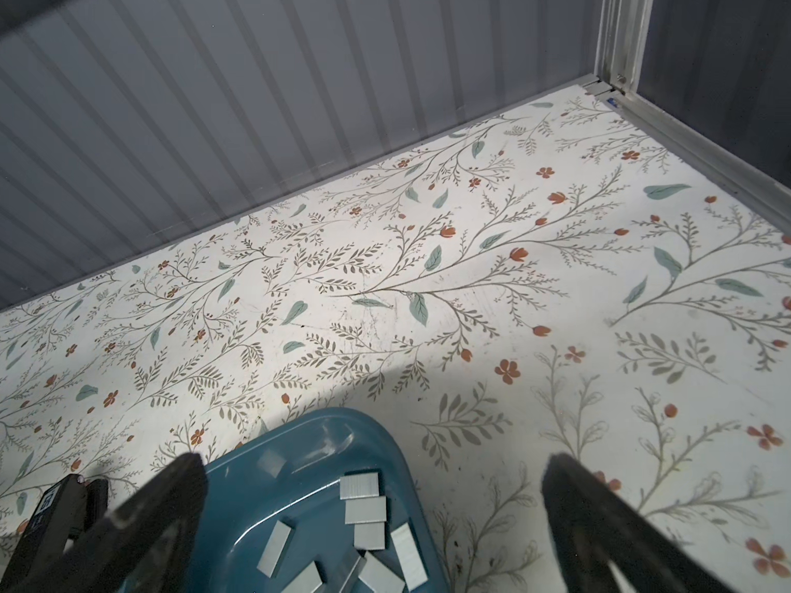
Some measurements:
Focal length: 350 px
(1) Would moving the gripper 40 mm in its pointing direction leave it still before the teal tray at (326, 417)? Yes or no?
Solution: Yes
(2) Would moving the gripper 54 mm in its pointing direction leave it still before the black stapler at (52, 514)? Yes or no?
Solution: Yes
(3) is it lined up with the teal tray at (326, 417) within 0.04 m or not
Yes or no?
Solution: No
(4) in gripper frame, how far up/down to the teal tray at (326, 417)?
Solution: Down: 73 mm
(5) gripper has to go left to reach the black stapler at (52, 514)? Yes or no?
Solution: Yes
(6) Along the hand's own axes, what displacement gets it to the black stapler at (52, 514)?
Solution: Left: 235 mm, then down: 177 mm, then forward: 95 mm
